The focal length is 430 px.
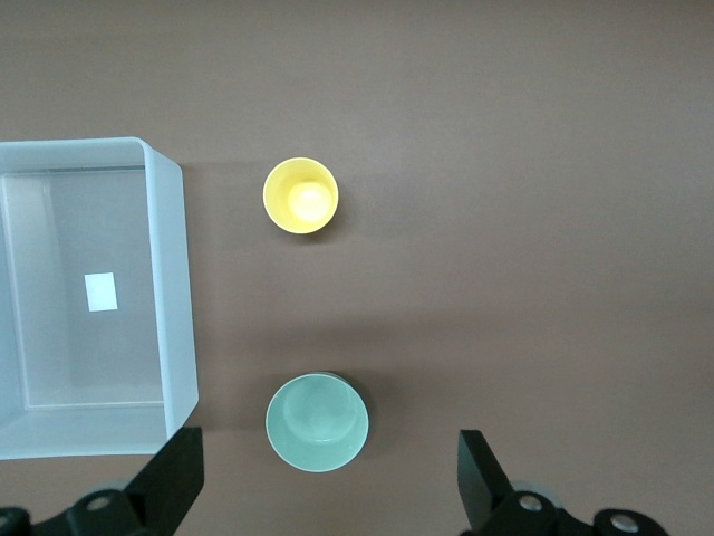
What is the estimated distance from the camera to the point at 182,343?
49.1 cm

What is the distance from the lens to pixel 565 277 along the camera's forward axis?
52.9cm

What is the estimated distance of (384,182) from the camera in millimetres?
517

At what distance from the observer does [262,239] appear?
1.718 ft

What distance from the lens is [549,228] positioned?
523 mm

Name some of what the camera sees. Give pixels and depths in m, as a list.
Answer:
- small white label [102,292]: 0.528 m

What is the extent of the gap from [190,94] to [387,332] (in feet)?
1.209

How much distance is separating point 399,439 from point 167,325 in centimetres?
31.4

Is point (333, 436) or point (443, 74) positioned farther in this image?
point (333, 436)

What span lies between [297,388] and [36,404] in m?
0.332

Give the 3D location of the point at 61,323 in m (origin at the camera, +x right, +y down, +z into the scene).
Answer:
(-0.370, 0.062, 0.531)

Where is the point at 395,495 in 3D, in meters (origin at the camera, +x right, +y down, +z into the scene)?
(0.045, 0.289, 0.559)

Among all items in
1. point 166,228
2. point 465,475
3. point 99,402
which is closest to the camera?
point 465,475

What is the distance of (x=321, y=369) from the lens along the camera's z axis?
21.30 inches

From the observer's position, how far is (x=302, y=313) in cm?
53.3

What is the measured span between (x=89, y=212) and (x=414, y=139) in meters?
0.400

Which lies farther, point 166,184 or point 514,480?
point 514,480

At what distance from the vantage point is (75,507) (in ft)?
0.337
